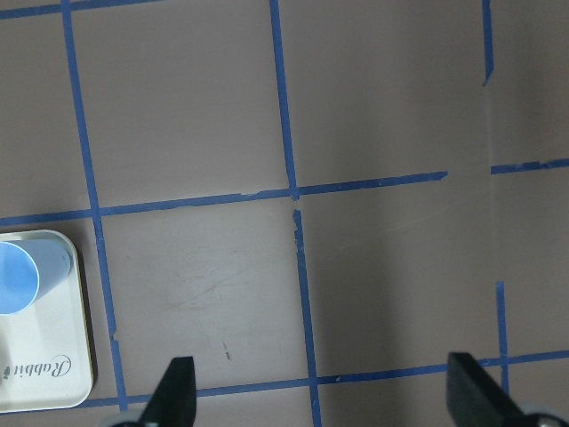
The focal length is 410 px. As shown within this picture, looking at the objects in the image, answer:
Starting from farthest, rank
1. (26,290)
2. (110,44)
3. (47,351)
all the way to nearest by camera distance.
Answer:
(47,351) > (110,44) > (26,290)

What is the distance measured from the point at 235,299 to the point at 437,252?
0.255m

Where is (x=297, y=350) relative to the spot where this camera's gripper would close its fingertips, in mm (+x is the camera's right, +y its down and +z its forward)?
(1, 111, 355)

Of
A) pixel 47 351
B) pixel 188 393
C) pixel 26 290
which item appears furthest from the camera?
pixel 47 351

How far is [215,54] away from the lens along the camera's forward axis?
479 millimetres

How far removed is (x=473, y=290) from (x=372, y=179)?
187 millimetres

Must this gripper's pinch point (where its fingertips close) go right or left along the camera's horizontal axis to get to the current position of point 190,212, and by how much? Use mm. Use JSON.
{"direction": "left", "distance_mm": 129}

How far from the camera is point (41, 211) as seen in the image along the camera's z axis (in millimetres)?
496

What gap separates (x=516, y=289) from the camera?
509 millimetres

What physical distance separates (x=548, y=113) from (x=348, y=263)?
29.6 cm

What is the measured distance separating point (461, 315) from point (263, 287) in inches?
9.78

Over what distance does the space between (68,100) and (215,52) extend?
18.2cm

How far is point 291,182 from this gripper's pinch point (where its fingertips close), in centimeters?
34.8

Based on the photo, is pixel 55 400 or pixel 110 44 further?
pixel 55 400

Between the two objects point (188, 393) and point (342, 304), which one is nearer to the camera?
point (188, 393)

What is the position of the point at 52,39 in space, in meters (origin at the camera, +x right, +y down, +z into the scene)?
(-0.272, -0.204, 0.476)

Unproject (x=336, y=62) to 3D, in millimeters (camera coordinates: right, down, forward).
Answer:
(58, -178, 481)

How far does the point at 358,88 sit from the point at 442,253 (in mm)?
224

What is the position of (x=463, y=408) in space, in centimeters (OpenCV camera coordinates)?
(5.7, 6.2, 13.2)

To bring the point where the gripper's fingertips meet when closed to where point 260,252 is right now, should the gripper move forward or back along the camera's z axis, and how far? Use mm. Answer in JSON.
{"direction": "forward", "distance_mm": 343}

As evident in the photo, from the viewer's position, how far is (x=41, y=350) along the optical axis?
512 millimetres

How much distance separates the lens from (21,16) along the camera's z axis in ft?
1.554

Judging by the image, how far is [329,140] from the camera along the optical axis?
490 mm

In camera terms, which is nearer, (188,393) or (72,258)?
(188,393)

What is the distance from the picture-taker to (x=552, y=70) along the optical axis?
0.482 m

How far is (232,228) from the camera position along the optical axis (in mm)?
500

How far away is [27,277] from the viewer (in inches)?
18.18
